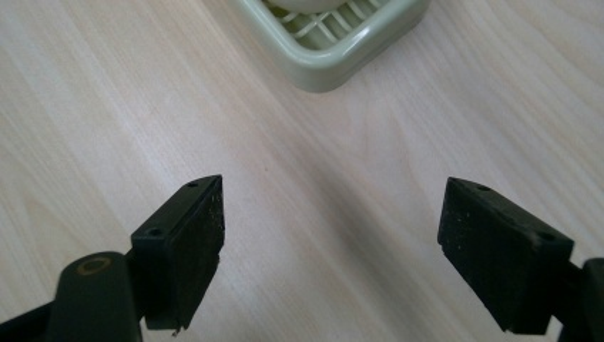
The green tray located at (335, 64) lies at a distance from point (593, 247) of about 6 inches.
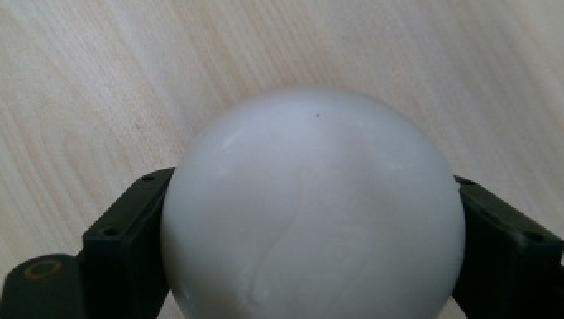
Point (22, 50) lies at a distance from the smooth white ball located at (313, 232) of about 5 inches.
